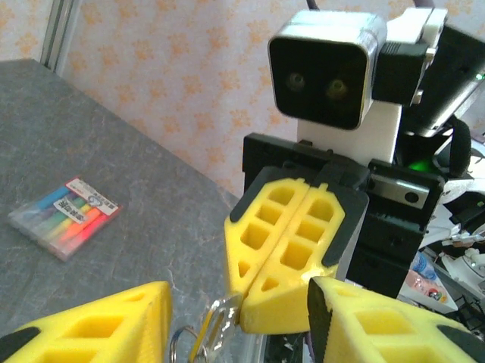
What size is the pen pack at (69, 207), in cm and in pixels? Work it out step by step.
Real size ≈ 12.7 cm
Edge pixels: (33, 240), (92, 187)
Size in pixels = √((92 − 33)² + (240 − 187)²) = 79 px
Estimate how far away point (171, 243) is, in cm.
54.3
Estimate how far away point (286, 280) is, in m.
0.107
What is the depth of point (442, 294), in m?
0.897
